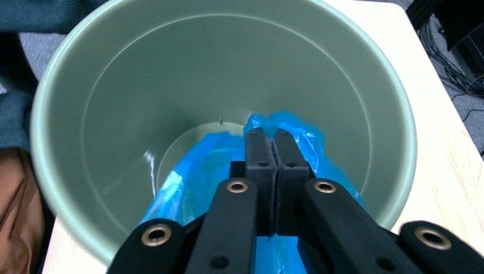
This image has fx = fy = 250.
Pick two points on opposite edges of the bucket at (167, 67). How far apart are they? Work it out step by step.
Physical size: about 21.1 cm
Edge pixels: (32, 141), (406, 94)
Apparent size = sqrt((406 - 32)^2 + (141 - 94)^2) = 377 px
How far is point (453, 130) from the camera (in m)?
0.40
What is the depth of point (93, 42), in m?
0.16
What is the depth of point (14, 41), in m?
0.39
